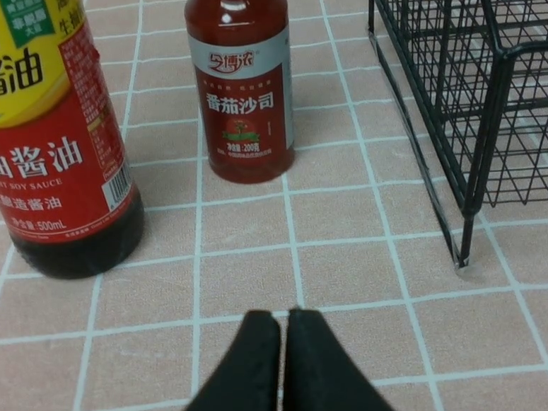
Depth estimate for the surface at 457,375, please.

0.257 m.

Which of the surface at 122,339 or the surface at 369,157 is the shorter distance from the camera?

The surface at 122,339.

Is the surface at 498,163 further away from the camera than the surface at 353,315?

Yes.

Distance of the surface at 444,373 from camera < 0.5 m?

Yes.

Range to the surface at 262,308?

0.289 m.

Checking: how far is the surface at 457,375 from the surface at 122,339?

0.142 m.

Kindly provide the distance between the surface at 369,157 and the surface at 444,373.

0.142 m.

